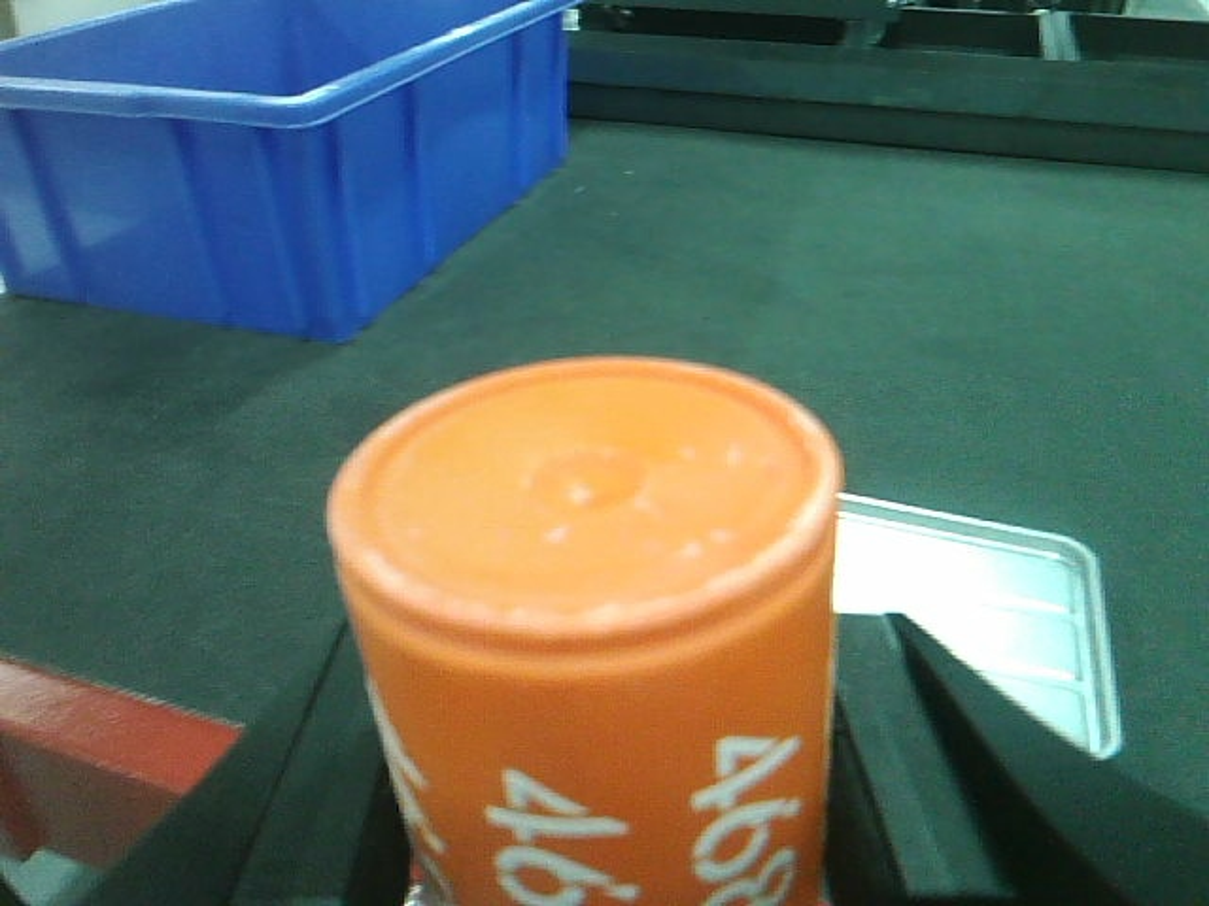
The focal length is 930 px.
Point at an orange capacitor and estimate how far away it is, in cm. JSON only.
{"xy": [586, 621], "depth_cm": 6.7}
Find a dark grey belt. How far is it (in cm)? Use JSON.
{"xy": [849, 284], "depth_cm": 74.3}
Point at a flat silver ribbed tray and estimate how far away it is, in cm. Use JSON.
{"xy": [1000, 606], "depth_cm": 44.0}
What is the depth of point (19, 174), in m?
0.66
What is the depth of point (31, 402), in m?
0.61
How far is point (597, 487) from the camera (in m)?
0.08
